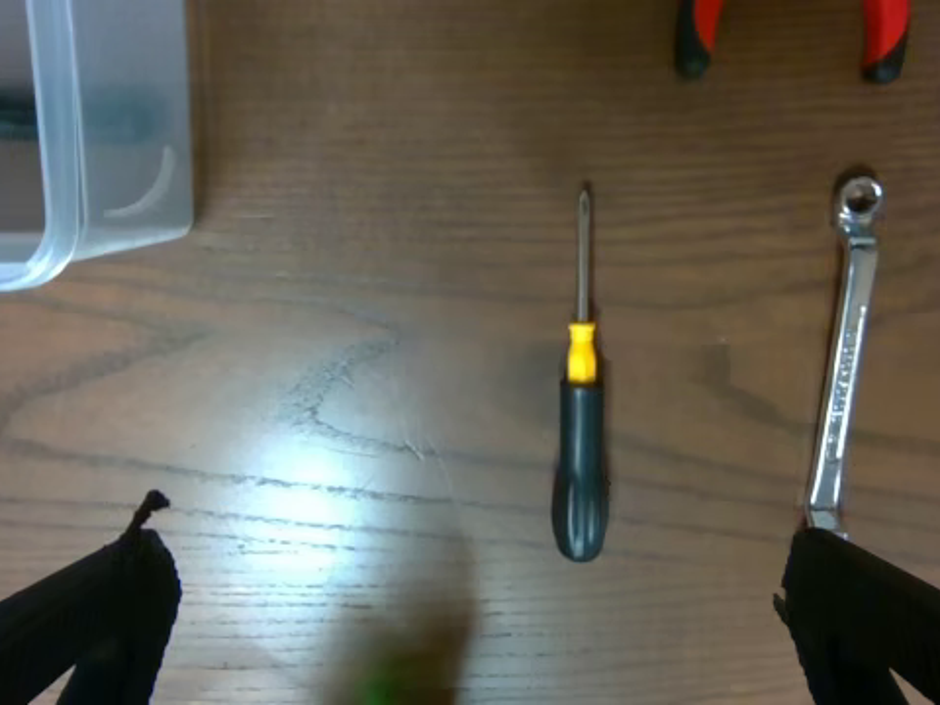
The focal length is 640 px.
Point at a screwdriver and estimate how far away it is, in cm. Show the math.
Pixel: (582, 488)
Opposite edges: (580, 192), (580, 561)
Size in the image = 561 − 192 = 369 px
Physical size ≈ 14.7 cm
Distance from the camera = focal length × physical size ÷ size in the image = 640 × 14.7 ÷ 369 = 25.5 cm
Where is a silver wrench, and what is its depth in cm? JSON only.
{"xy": [860, 194], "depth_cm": 24.4}
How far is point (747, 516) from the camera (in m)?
0.273
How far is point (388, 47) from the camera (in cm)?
24.1
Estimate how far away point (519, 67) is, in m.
0.241
